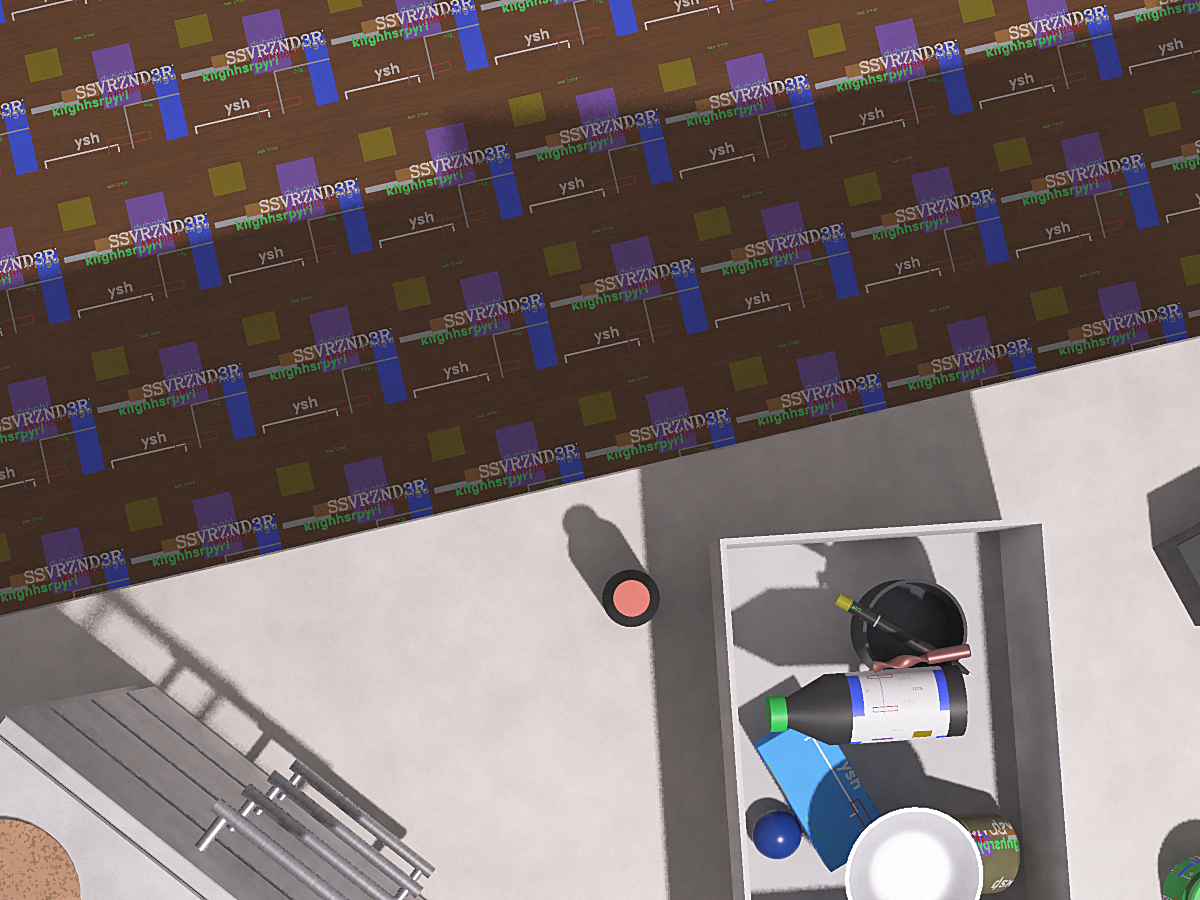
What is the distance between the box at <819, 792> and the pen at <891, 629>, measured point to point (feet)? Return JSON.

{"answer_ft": 0.5}

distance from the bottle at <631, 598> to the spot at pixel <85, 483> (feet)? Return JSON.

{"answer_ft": 3.5}

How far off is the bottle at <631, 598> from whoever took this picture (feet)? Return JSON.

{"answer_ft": 6.8}

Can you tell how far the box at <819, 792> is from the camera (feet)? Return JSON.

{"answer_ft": 7.0}

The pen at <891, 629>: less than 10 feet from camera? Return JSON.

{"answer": true}

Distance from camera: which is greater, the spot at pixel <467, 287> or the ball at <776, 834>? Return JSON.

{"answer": "spot at pixel <467, 287>"}

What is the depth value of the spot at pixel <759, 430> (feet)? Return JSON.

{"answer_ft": 9.7}

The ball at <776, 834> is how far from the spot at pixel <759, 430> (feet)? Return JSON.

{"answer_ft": 2.8}

